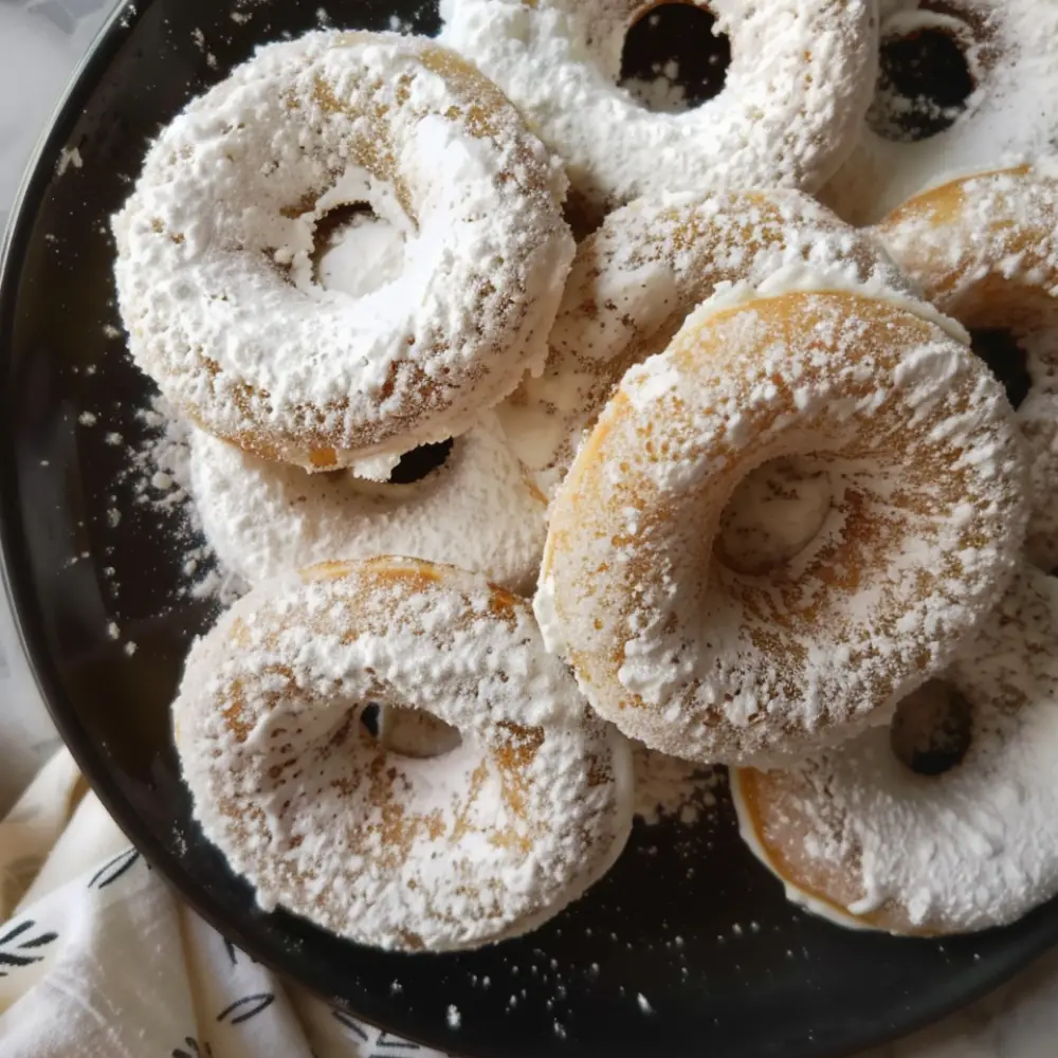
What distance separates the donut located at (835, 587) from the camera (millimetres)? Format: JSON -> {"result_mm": 260}
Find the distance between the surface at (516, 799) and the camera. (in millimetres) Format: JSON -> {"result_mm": 270}
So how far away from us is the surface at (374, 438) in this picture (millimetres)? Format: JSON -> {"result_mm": 254}
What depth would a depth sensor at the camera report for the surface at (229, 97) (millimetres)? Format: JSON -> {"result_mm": 258}
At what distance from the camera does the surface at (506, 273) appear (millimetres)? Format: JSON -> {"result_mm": 244}
